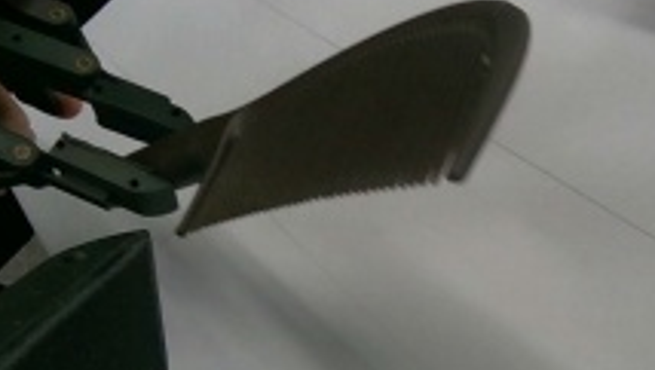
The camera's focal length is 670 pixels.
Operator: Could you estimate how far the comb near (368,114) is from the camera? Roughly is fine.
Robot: About 14 centimetres
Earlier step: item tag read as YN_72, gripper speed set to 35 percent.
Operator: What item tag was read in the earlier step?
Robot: The item tag was YN_72.
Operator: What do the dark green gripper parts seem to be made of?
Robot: Probably hard plastic.
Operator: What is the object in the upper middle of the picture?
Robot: It is a dark comb with a curved back and a row of fine teeth.
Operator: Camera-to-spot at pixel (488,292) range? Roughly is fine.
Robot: About 25 centimetres
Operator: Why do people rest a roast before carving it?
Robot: Resting lets the meat hold on to more of its juices when it is cut.
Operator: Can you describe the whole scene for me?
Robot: Dark green gripper jaws on the left are holding a dark object by its narrow end above a pale, smooth surface with thin lines across it. Part of a person's fingers shows at the left edge, and another dark green piece is in the bottom left corner. The picture is dim and a little blurry.
